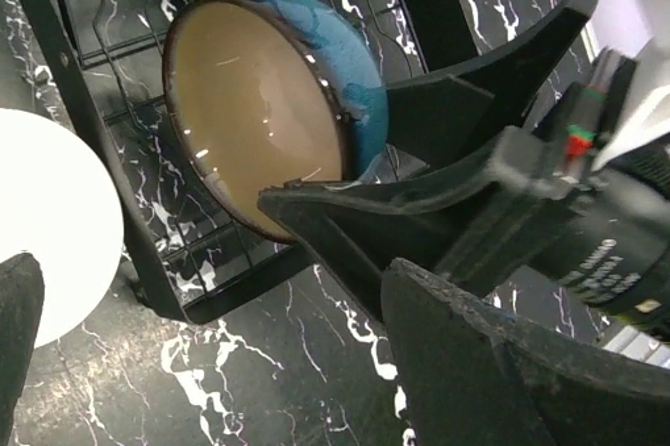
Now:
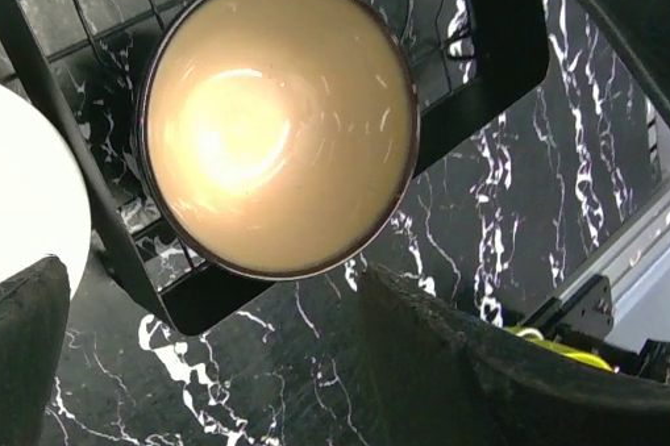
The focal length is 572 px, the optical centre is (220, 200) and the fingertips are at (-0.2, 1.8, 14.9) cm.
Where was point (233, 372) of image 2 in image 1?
[246, 405]
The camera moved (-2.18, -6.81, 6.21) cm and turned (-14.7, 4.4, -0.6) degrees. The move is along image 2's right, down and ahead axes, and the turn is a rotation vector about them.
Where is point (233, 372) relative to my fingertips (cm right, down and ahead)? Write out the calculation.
Match in image 1: (246, 405)
Lens distortion: small
With the camera's turn undone = (246, 405) rotated by (14.7, -4.4, 0.6) degrees = (200, 250)
Disparity in y = 250 - 372 = -122 px
Pixels from centre = 250 - 200 = 50 px
Depth = (focal length * move down - pixels from centre * move ahead) / disparity = (572 * (-6.81) - 50 * 6.21) / (-122) = (-3895.32 - 310.5) / (-122) = -4205.82 / (-122) = 34.5 cm
Right of the camera = (x - centre x) * depth / focal length = (233 - 220) * 34.5 / 572 = 0.8 cm
Down from the camera = (y - centre y) * depth / focal length = (372 - 200) * 34.5 / 572 = 10.4 cm
From the fingertips = (right, down, depth) - fingertips = (0.8, 10.4, 34.5) - (-0.2, 1.8, 14.9) = (1.0, 8.6, 19.6) cm
Between the fingers? no
